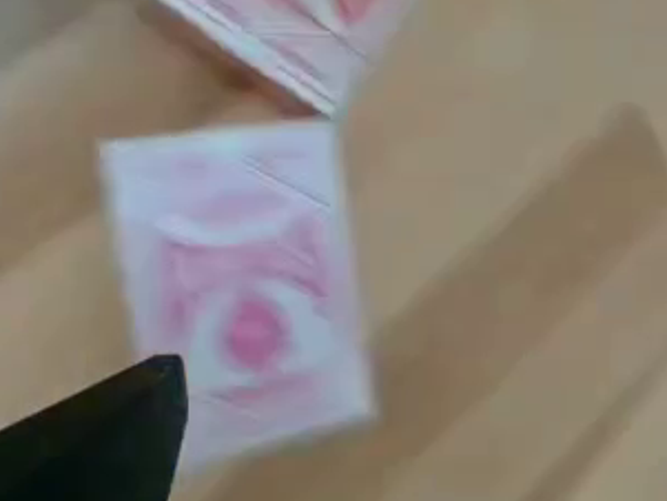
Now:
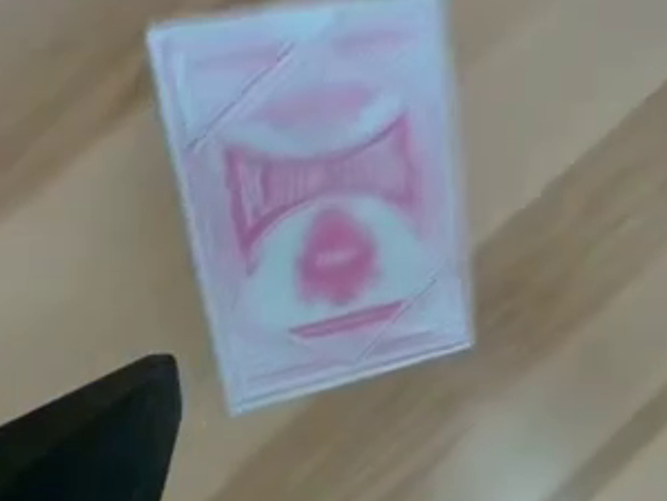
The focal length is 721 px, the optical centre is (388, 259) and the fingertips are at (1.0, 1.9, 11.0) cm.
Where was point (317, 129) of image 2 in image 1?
[237, 225]
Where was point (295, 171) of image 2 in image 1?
[219, 258]
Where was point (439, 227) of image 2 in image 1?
[340, 309]
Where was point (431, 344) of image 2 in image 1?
[338, 413]
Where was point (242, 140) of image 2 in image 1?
[177, 231]
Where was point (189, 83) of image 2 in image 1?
[134, 184]
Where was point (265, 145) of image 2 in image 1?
[195, 235]
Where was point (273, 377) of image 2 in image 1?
[207, 434]
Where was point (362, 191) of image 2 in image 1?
[274, 277]
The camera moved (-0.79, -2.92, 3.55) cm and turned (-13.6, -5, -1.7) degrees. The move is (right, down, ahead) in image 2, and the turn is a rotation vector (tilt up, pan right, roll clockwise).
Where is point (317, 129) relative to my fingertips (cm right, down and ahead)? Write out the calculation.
Match in image 1: (237, 225)
Lens distortion: small
With the camera's turn undone = (237, 225) rotated by (13.6, 5, 1.7) degrees = (301, 46)
Shift in y = 46 - 129 = -83 px
Pixels from centre = 46 - 259 = -213 px
Depth = (focal length × move down - pixels from centre × move ahead) / shift = (721 × (-2.92) - (-213) × 3.55) / (-83) = (-2105.32 - (-756.15)) / (-83) = -1349.17 / (-83) = 16.3 cm
Right of the camera = (x - centre x) × depth / focal length = (317 - 388) × 16.3 / 721 = -1.6 cm
Down from the camera = (y - centre y) × depth / focal length = (129 - 259) × 16.3 / 721 = -2.9 cm
From the fingertips = (right, down, depth) - fingertips = (-1.6, -2.9, 16.3) - (1.0, 1.9, 11.0) = (-2.6, -4.8, 5.3) cm
Between the fingers? no
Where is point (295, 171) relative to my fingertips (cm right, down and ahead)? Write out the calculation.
Match in image 1: (219, 258)
Lens distortion: small
With the camera's turn undone = (219, 258) rotated by (13.6, 5, 1.7) degrees = (283, 81)
Shift in y = 81 - 171 = -90 px
Pixels from centre = 81 - 259 = -178 px
Depth = (focal length × move down - pixels from centre × move ahead) / shift = (721 × (-2.92) - (-178) × 3.55) / (-90) = (-2105.32 - (-631.9)) / (-90) = -1473.42 / (-90) = 16.4 cm
Right of the camera = (x - centre x) × depth / focal length = (295 - 388) × 16.4 / 721 = -2.1 cm
Down from the camera = (y - centre y) × depth / focal length = (171 - 259) × 16.4 / 721 = -2.0 cm
From the fingertips = (right, down, depth) - fingertips = (-2.1, -2.0, 16.4) - (1.0, 1.9, 11.0) = (-3.1, -3.9, 5.4) cm
Between the fingers? no
